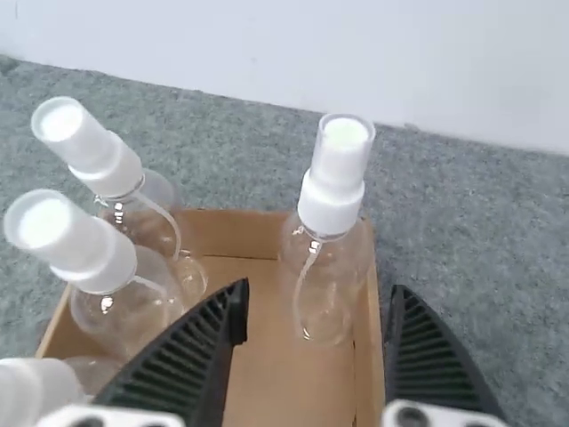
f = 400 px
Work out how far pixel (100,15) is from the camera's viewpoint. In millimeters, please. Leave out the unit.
337
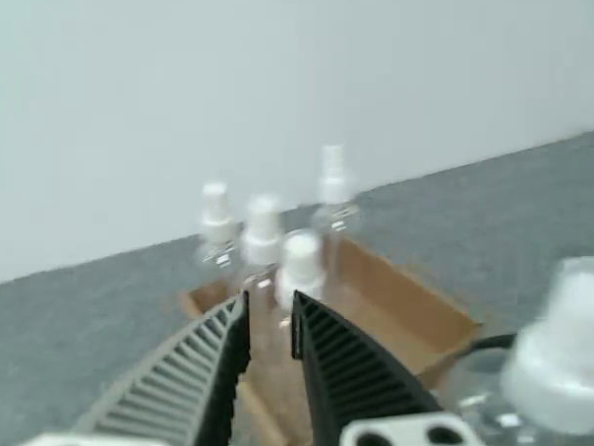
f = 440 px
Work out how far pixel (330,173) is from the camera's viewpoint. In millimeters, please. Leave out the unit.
348
